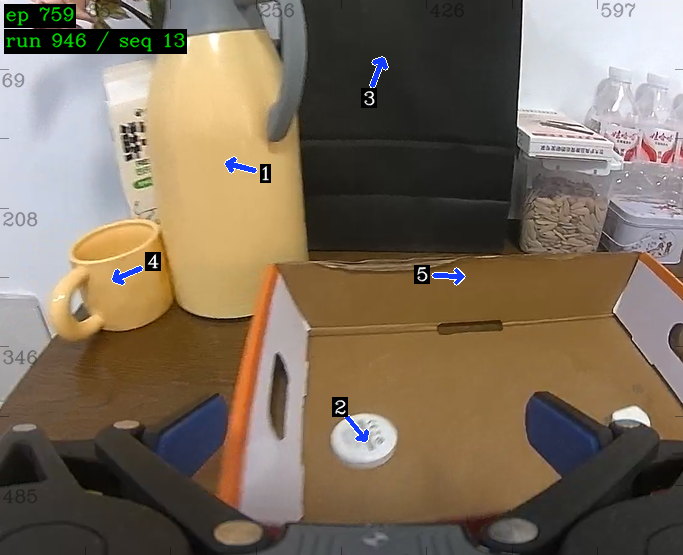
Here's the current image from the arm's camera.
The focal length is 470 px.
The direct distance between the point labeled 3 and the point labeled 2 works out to 37.0 cm.
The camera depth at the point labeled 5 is 37.3 cm.
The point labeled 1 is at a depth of 36.3 cm.
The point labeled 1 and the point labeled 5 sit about 21.2 cm from each other.
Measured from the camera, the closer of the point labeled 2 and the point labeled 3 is the point labeled 2.
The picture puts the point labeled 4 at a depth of 39.2 cm.
